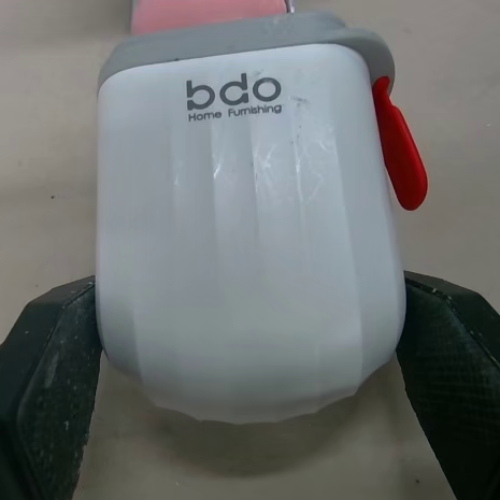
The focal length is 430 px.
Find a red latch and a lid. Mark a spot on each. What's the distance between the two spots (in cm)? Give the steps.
Red latch: at (400, 145), depth ~ 9.7 cm
Lid: at (246, 237), depth ~ 7.6 cm
Offset in the image plane ~ 4.3 cm
Depth offset = 9.7 - 7.6 = 2.1 cm
Straight-line distance = sqrt(offset in the image plane**2 + depth offset**2) = sqrt(4.3**2 + 2.1**2) = 4.8 cm
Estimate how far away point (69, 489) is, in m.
0.071
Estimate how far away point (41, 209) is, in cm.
13.3
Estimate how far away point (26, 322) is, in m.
0.069
